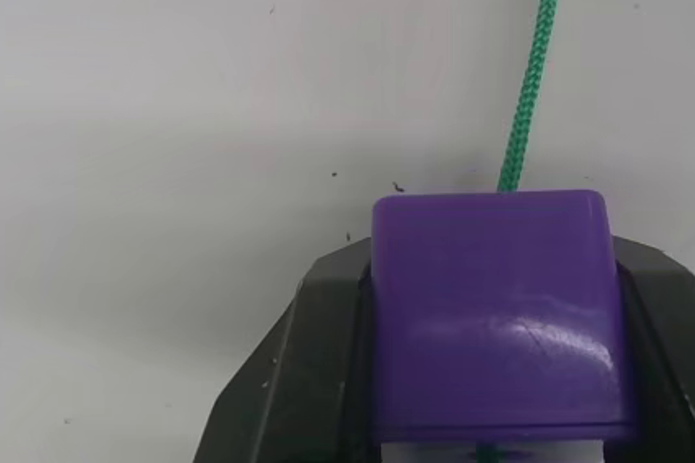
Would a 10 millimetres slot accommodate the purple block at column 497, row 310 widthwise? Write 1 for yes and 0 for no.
0
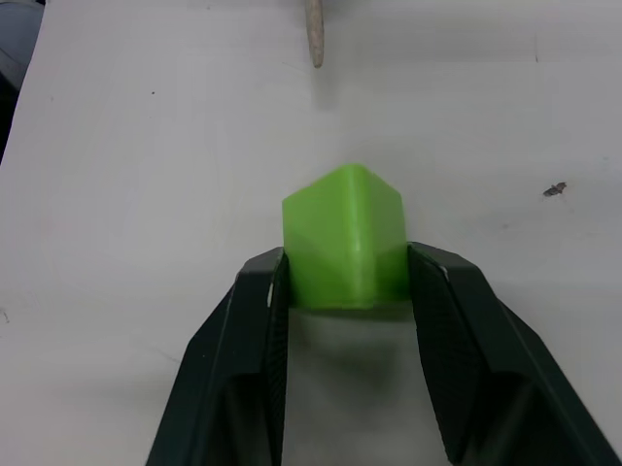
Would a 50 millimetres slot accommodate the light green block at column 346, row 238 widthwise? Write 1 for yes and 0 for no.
1
